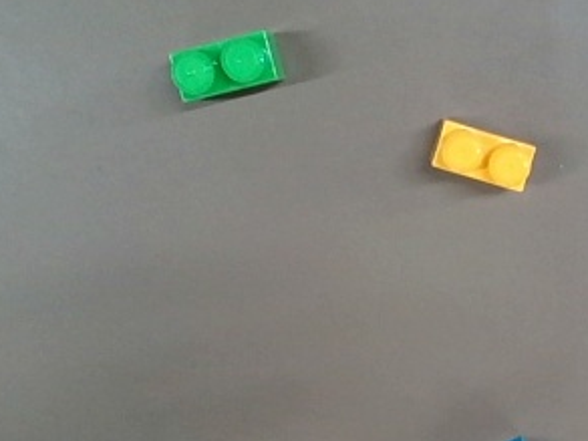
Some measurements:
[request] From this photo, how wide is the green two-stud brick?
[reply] 1.2 inches
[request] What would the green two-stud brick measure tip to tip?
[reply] 2.6 inches
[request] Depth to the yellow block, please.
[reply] 19.6 inches
